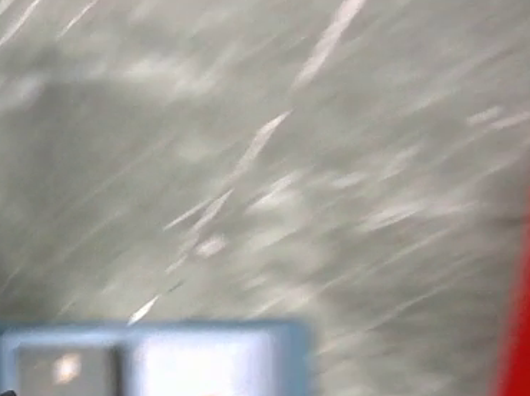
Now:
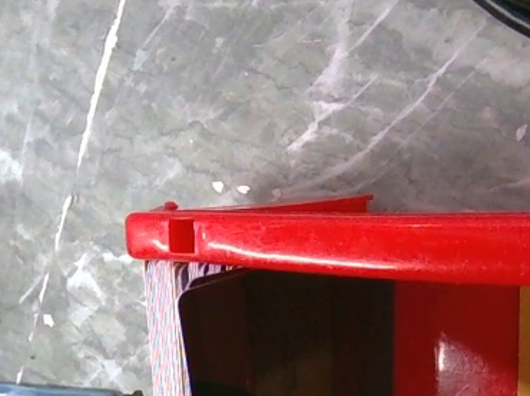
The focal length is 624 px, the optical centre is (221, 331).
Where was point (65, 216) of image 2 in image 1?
[263, 137]
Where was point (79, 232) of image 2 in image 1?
[283, 154]
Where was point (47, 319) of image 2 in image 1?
[208, 246]
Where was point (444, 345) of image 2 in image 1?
out of view
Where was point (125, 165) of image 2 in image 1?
[363, 92]
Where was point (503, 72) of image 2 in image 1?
out of view
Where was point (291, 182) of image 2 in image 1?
out of view
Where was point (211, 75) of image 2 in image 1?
[489, 21]
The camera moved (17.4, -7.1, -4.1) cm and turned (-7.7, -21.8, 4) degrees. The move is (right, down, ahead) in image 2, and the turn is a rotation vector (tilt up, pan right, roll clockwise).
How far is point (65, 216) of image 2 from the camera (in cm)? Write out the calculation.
Same point in image 1: (263, 137)
Lens distortion: small
Without the rotation = (263, 137) rotated by (7.7, 21.8, -4) degrees = (511, 1)
Shift in x = 511 - 65 = 446 px
Pixels from centre = 511 - 221 = 290 px
Depth = (focal length × move right - pixels from centre × move ahead) / shift = (624 × 17.4 - 290 × (-4.1)) / 446 = (10857.6 - (-1189)) / 446 = 12046.6 / 446 = 27.0 cm
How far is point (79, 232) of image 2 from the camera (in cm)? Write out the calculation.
Same point in image 1: (283, 154)
Lens distortion: small
Without the rotation = (283, 154) rotated by (7.7, 21.8, -4) degrees = (538, 16)
Shift in x = 538 - 79 = 459 px
Pixels from centre = 538 - 221 = 317 px
Depth = (focal length × move right - pixels from centre × move ahead) / shift = (624 × 17.4 - 317 × (-4.1)) / 459 = (10857.6 - (-1299.7)) / 459 = 12157.3 / 459 = 26.5 cm
